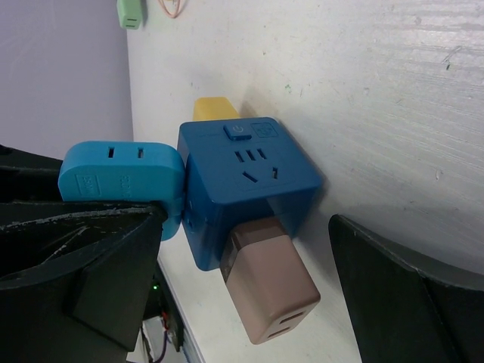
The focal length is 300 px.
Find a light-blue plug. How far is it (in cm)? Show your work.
Pixel: (121, 178)
Endpoints: (67, 153), (183, 199)
Size in pixels = √((183 - 67)² + (199 - 153)²) = 125 px
Physical size ≈ 5.6 cm
Depth = focal length × physical size / size in pixels = 300 × 5.6 / 125 = 13.4 cm
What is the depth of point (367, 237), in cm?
10.9
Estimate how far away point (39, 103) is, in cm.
56.6
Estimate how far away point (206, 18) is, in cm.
25.1
